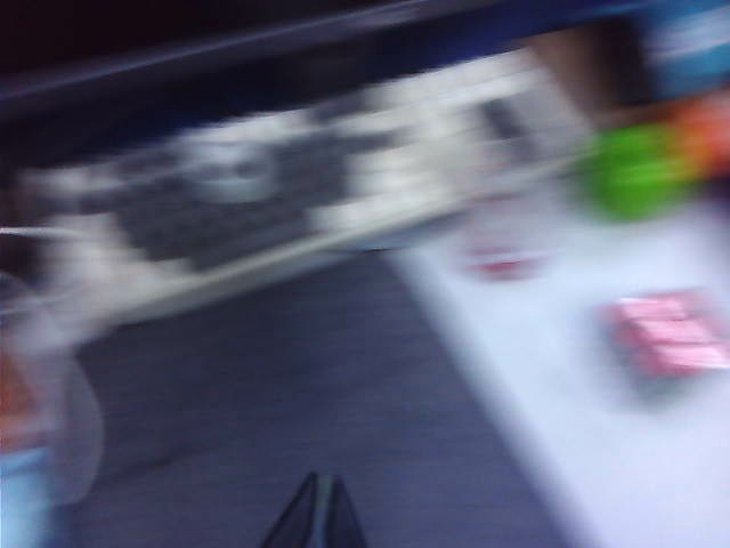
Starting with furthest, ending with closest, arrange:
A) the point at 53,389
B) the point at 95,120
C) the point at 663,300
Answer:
the point at 95,120
the point at 663,300
the point at 53,389

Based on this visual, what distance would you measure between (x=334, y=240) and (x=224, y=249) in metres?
0.084

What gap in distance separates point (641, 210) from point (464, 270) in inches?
6.08

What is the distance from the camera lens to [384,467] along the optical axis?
0.319 m

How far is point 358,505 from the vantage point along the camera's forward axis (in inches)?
12.09

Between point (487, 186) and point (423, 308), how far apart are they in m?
0.126

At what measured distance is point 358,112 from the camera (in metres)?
0.452

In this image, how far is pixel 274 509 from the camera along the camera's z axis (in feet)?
1.005

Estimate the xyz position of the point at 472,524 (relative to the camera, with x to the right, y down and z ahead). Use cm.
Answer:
(5.7, 14.4, 30.1)

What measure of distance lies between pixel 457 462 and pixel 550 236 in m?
0.219

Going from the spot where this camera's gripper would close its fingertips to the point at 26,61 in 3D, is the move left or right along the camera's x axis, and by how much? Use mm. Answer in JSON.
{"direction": "left", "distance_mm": 161}

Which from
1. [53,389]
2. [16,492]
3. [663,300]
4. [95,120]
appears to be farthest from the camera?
[95,120]

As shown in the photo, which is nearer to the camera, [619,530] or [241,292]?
[619,530]

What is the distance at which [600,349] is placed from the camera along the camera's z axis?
0.385 metres

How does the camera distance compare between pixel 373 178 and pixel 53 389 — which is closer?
pixel 53 389

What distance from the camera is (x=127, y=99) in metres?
0.446

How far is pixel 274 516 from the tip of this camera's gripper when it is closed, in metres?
0.238

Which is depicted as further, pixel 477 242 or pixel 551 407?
pixel 477 242

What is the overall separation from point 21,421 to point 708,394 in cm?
46.3

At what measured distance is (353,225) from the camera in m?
0.408

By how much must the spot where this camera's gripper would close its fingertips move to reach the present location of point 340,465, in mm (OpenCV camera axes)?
(-12, 79, 224)

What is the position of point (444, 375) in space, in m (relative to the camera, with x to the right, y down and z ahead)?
(0.047, 0.068, 0.352)

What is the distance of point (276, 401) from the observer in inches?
13.46

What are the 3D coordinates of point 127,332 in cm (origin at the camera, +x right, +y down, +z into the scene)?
(-17.5, 4.1, 36.9)

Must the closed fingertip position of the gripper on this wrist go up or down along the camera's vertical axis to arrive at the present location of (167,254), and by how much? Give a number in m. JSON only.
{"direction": "up", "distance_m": 0.054}

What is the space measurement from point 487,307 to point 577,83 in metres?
0.271

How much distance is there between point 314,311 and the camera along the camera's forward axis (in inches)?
14.91
